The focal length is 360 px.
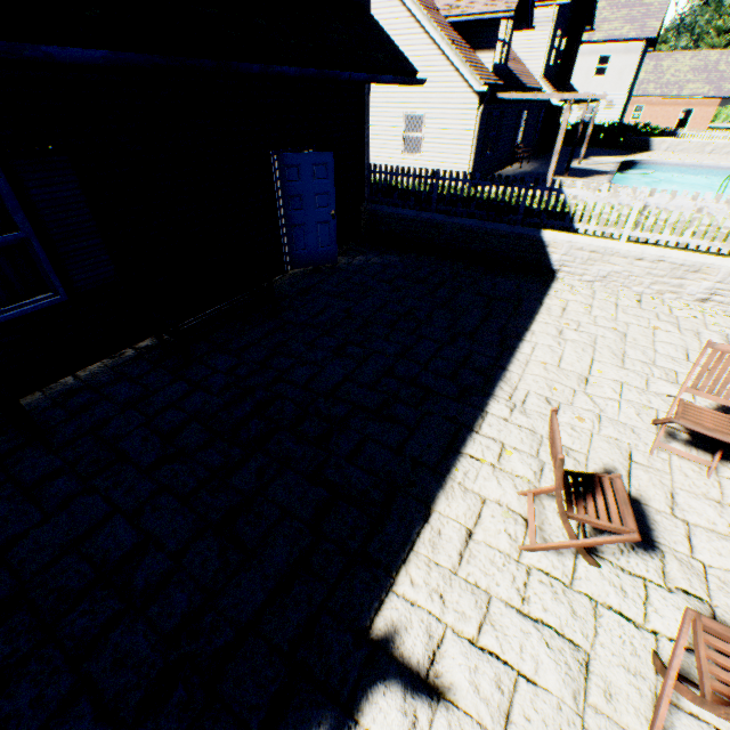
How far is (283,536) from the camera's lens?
315 centimetres

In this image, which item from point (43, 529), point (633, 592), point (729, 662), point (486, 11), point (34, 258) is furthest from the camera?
point (486, 11)

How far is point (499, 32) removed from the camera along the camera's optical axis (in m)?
13.7

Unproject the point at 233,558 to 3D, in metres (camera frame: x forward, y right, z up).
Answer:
(3.00, -1.08, -1.59)

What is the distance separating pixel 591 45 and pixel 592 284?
37677 millimetres

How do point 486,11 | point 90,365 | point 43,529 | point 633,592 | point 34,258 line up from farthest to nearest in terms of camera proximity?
point 486,11
point 90,365
point 34,258
point 43,529
point 633,592

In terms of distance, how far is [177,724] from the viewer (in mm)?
2203

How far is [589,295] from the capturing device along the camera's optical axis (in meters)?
7.02

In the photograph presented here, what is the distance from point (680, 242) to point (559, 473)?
9.78 metres

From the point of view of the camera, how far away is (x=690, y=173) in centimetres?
2214

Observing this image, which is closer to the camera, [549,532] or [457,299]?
[549,532]

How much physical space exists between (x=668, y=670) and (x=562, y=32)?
2916 cm

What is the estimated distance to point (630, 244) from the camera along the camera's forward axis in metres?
6.89

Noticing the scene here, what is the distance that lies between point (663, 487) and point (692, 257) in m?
5.12

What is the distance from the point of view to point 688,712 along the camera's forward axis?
2.26 m

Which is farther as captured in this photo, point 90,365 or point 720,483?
point 90,365

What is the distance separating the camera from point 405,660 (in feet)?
8.07

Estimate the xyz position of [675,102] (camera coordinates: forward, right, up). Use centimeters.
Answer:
(4341, 3696, 3127)

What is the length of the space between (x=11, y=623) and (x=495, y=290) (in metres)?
7.63

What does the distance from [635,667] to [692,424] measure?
7.30 ft

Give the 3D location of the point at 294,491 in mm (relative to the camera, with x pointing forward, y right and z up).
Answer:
(3514, -675, -1213)

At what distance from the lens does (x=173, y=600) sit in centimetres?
275

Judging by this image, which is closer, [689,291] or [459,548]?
[459,548]
